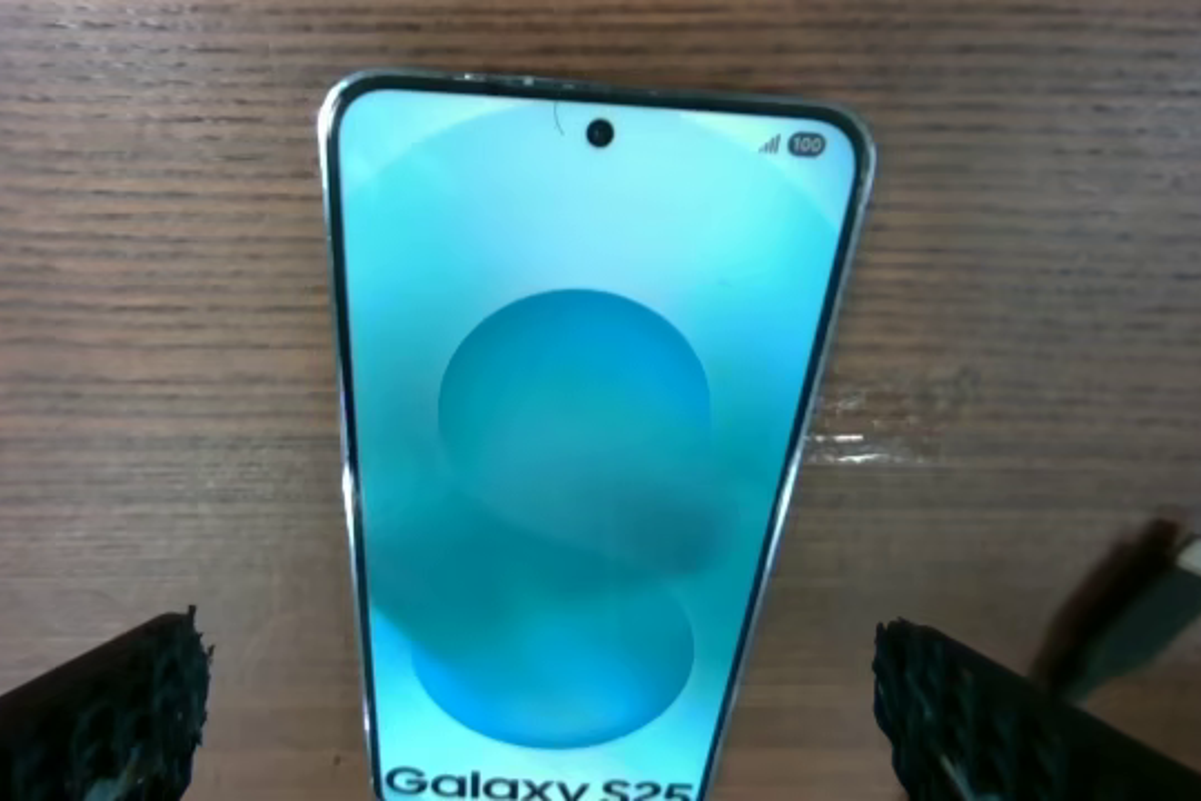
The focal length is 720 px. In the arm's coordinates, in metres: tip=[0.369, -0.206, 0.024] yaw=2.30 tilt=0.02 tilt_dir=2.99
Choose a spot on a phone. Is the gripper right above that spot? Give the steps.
Phone: pixel (590, 232)
Where the gripper would land: (547, 544)
Gap right in the image ≈ 0.006 m
Gap up in the image ≈ 0.051 m
Image right, in the arm's axes = (cos(yaw), sin(yaw)) = (cos(2.30), sin(2.30)) = (-0.666, 0.746)
Image up, in the arm's axes = (-sin(yaw), cos(yaw)) = (-0.746, -0.666)
Move = gap right × image right + gap up × image up = 0.006 × (-0.666, 0.746) + 0.051 × (-0.746, -0.666) = (-0.042, -0.029) m
Goal = tip + move = (0.369, -0.206) + (-0.042, -0.029) = (0.327, -0.235) m
Distance to move = √((-0.042)² + (-0.029)²) = 0.051 m
Lined up (within 0.02 m)? 0.051 ≥ 0.02, so no
